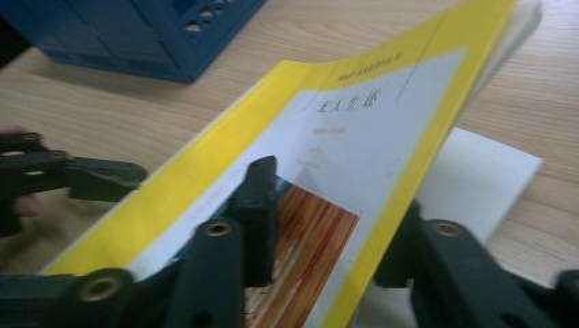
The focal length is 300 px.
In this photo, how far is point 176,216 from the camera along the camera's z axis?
0.144 metres

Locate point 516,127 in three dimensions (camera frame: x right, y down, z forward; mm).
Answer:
(106, -17, 137)

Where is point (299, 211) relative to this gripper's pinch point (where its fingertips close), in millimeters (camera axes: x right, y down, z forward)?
(-5, 12, 2)

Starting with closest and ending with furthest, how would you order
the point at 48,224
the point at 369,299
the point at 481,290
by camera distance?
the point at 481,290
the point at 369,299
the point at 48,224

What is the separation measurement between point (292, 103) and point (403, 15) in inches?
4.46

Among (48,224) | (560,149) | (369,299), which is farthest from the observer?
(48,224)

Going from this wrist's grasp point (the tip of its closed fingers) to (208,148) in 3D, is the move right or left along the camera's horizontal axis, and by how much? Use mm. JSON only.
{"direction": "left", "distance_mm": 55}

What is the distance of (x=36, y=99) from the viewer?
30.9cm

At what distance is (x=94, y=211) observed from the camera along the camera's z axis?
0.186 metres

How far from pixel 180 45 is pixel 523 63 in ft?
0.710

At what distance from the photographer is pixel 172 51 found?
21.7 centimetres

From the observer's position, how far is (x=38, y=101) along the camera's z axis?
30.3 centimetres

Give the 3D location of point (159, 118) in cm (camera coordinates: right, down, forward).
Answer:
(-9.8, -3.4, 22.4)

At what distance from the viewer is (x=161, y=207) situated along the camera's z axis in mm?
152

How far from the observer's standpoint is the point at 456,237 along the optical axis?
6.7cm

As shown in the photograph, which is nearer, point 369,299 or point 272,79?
point 369,299

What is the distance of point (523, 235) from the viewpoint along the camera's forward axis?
112 millimetres

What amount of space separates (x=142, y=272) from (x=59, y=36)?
0.277 meters

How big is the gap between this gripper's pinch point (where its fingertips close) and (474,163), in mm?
64

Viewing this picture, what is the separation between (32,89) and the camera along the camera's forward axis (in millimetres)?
326

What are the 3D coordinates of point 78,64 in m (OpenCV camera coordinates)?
(-0.232, -0.109, 0.324)

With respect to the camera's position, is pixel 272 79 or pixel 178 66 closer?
pixel 272 79

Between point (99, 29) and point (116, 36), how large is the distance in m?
0.018

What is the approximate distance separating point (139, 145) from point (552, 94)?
24.4cm

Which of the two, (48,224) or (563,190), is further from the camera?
(48,224)

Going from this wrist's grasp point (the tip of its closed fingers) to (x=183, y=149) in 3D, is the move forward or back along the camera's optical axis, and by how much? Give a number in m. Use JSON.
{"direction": "forward", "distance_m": 0.062}

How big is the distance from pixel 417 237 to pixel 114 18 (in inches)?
9.59
